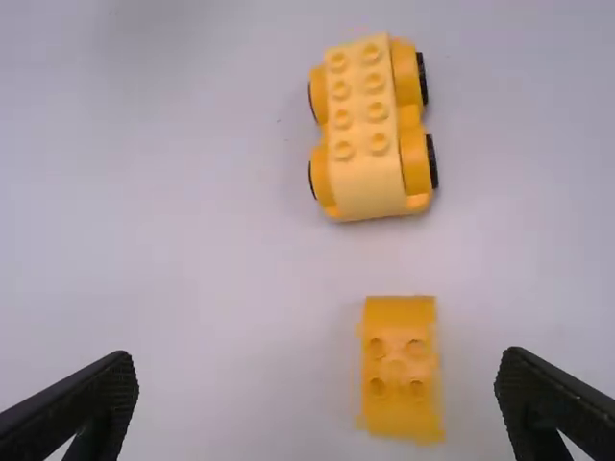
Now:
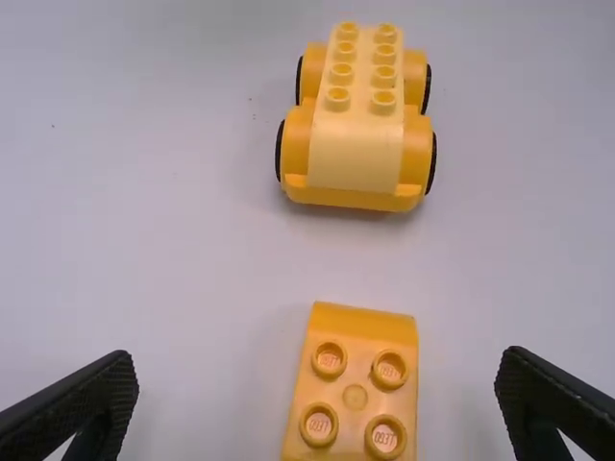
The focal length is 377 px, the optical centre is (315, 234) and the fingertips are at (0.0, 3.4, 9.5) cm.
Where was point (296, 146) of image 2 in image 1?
[324, 183]
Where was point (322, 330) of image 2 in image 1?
[371, 326]
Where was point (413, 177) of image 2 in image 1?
[418, 188]
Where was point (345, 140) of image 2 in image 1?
[356, 184]
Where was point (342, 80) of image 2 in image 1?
[343, 126]
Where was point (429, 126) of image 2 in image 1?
[422, 134]
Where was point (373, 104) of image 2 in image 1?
[371, 148]
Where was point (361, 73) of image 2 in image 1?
[357, 111]
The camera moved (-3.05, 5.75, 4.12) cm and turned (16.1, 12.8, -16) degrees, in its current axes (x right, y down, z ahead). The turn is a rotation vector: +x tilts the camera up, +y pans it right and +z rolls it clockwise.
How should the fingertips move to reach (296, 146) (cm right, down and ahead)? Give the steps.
In image 1: (324, 183)
Lens distortion: small
Corrected for the turn = (324, 183) rotated by (-16.1, -12.8, 16) degrees = (238, 281)
Shift in y = 281 - 146 = 135 px
Pixels from centre = 281 - 234 = 47 px
Depth = (focal length × move down - pixels from centre × move ahead) / shift = (377 × 5.75 - 47 × 4.12) / 135 = (2167.75 - 193.64) / 135 = 1974.11 / 135 = 14.6 cm
Right of the camera = (x - centre x) × depth / focal length = (296 - 315) × 14.6 / 377 = -0.7 cm
Down from the camera = (y - centre y) × depth / focal length = (146 - 234) × 14.6 / 377 = -3.4 cm
From the fingertips = (right, down, depth) - fingertips = (-0.7, -3.4, 14.6) - (0.0, 3.4, 9.5) = (-0.7, -6.8, 5.1) cm
Would closing now pinch that exact spot? no
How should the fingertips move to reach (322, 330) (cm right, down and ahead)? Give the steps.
In image 1: (371, 326)
Lens distortion: small
Corrected for the turn = (371, 326) rotated by (-16.1, -12.8, 16) degrees = (241, 450)
Shift in y = 450 - 330 = 120 px
Pixels from centre = 450 - 234 = 216 px
Depth = (focal length × move down - pixels from centre × move ahead) / shift = (377 × 5.75 - 216 × 4.12) / 120 = (2167.75 - 889.92) / 120 = 1277.83 / 120 = 10.6 cm
Right of the camera = (x - centre x) × depth / focal length = (322 - 315) × 10.6 / 377 = 0.2 cm
Down from the camera = (y - centre y) × depth / focal length = (330 - 234) × 10.6 / 377 = 2.7 cm
From the fingertips = (right, down, depth) - fingertips = (0.2, 2.7, 10.6) - (0.0, 3.4, 9.5) = (0.2, -0.7, 1.1) cm
Would closing now pinch that exact spot? maybe
